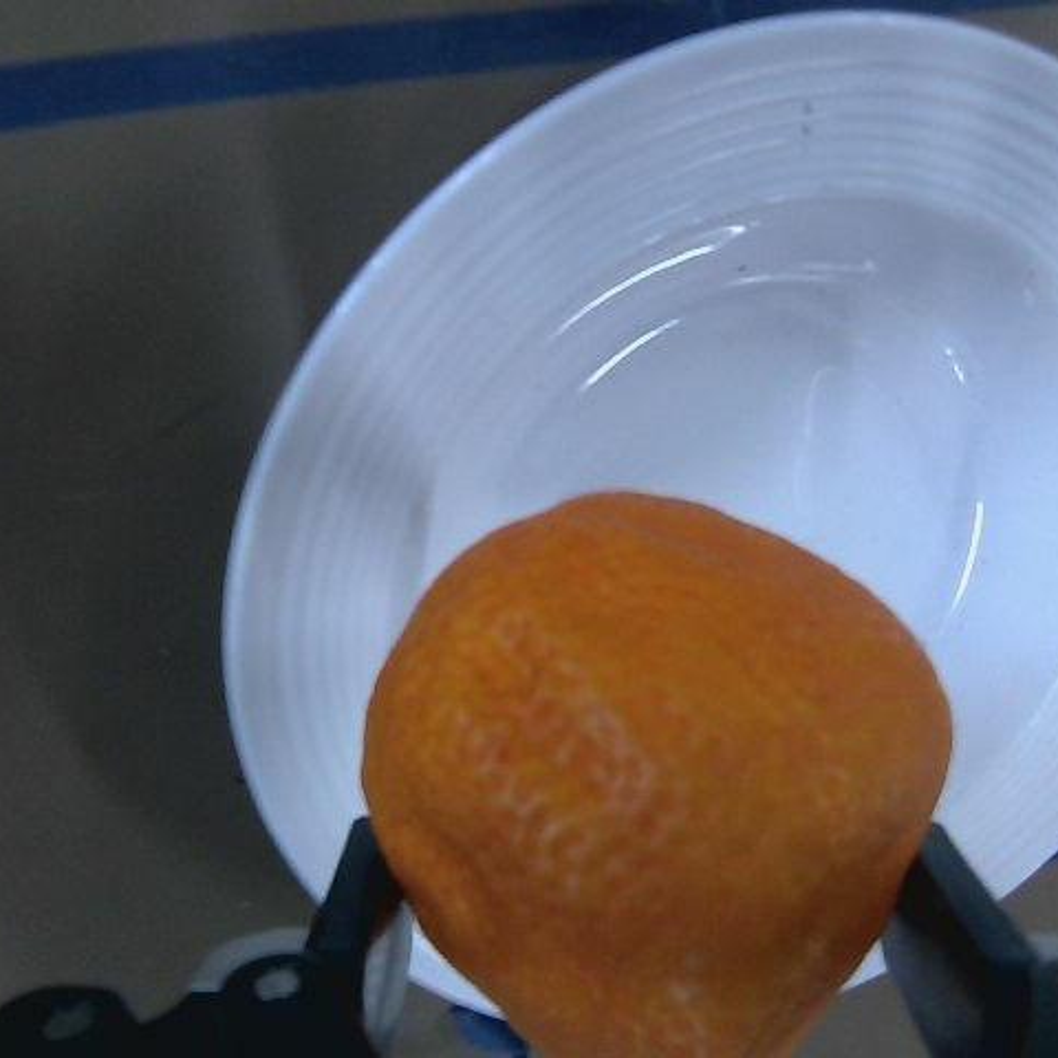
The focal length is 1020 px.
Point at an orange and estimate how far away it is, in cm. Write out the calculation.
Position in the image: (660, 739)
Endpoints: (390, 659), (889, 909)
Apparent size = sqrt((889 - 390)^2 + (909 - 659)^2) = 558 px
Real size ≈ 7.5 cm
Depth = focal length * real size / apparent size = 1020 * 7.5 / 558 = 13.7 cm
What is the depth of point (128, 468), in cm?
19.9
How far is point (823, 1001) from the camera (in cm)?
13.4
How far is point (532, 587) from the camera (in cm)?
14.1
